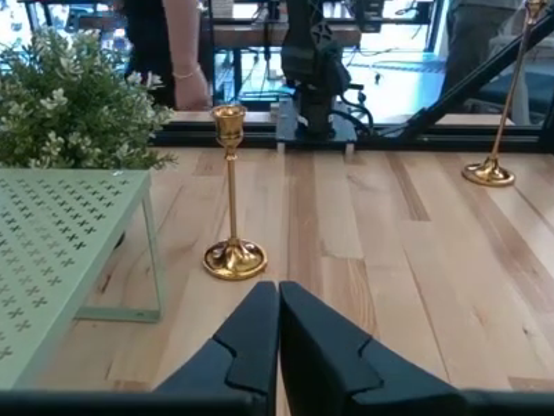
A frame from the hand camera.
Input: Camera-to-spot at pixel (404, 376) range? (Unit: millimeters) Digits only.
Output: 63
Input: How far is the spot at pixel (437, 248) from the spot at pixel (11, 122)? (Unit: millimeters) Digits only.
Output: 444
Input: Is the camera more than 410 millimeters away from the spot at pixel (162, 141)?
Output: Yes
